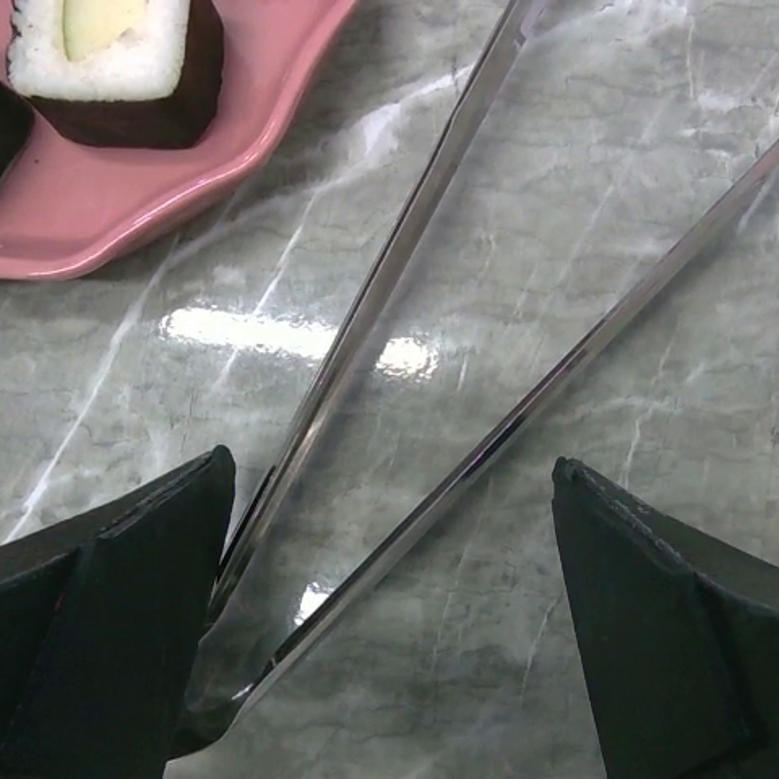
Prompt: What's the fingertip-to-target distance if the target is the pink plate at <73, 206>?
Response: about 10.8 cm

